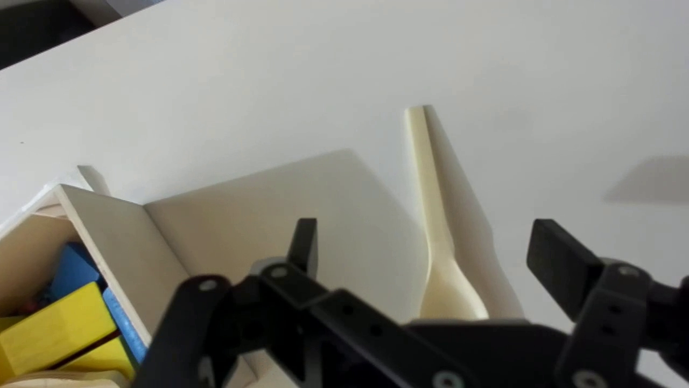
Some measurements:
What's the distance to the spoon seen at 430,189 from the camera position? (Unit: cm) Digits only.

22.2

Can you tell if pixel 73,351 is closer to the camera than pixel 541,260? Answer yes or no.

no

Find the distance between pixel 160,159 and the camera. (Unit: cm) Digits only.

25.9

